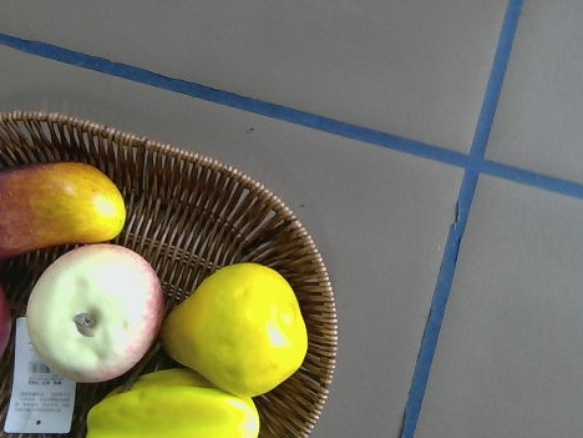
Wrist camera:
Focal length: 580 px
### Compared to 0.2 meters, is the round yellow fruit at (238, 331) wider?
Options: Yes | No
No

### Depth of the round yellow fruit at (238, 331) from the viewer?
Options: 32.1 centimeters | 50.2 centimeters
32.1 centimeters

